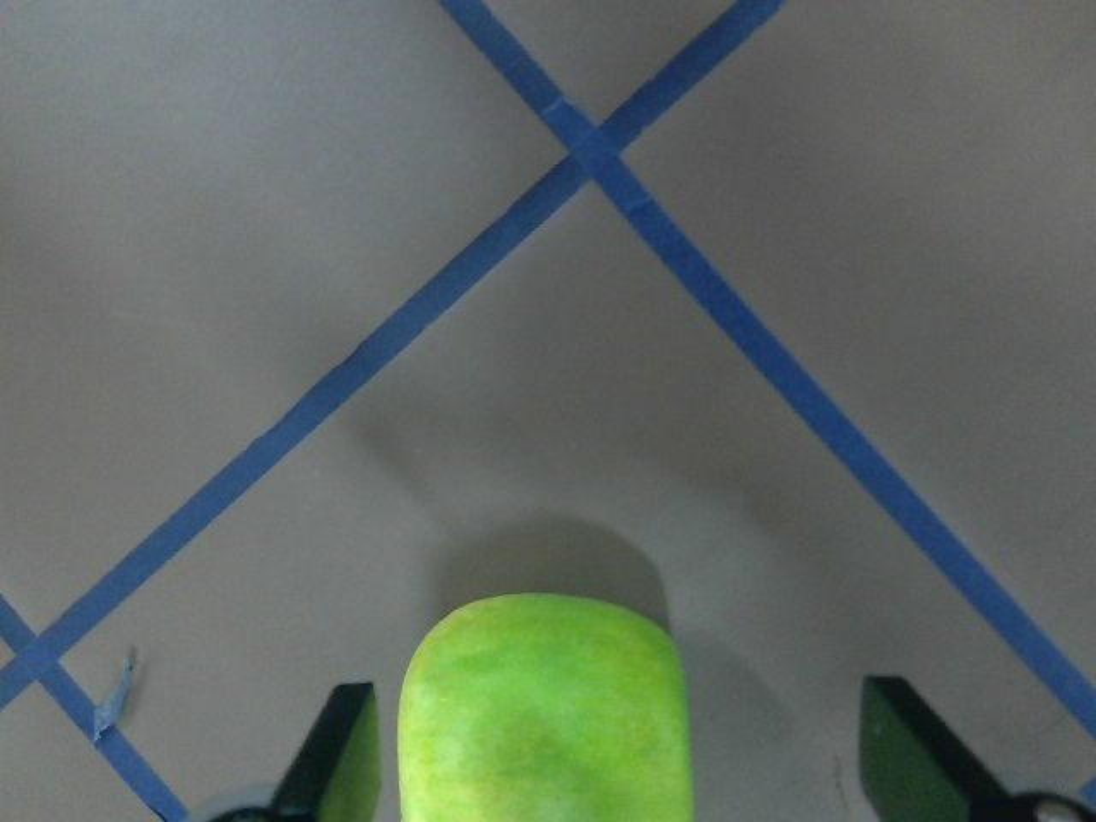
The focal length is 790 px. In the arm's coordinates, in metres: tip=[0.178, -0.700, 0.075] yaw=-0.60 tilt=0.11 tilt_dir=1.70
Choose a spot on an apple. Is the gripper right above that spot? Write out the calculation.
Apple: at (545, 714)
Going straight down, the gripper lands at: (615, 626)
Offset right in the picture ≈ -0.018 m
Offset up in the picture ≈ -0.017 m
Picture right, in the arm's axes = (cos(yaw), sin(yaw)) = (cos(-0.60), sin(-0.60)) = (0.825, -0.565)
Picture up, in the arm's axes = (-sin(yaw), cos(yaw)) = (0.565, 0.825)
Move = offset right * picture right + offset up * picture up = -0.018 * (0.825, -0.565) + (-0.017) * (0.565, 0.825) = (-0.024, -0.004) m
Target = tip + move = (0.178, -0.700) + (-0.024, -0.004) = (0.154, -0.704) m
Distance to move = sqrt((-0.024)^2 + (-0.004)^2) = 0.024 m
Lined up (within 0.02 m)? 0.024 >= 0.02, so no
